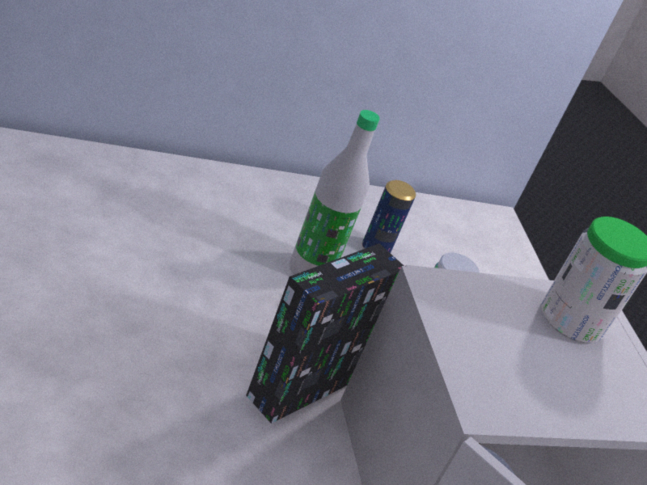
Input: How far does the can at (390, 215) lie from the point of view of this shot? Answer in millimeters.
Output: Looks like 1553 mm.
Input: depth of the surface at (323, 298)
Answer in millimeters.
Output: Maybe 1133 mm.
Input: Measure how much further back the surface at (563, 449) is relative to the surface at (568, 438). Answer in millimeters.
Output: About 289 mm further away.
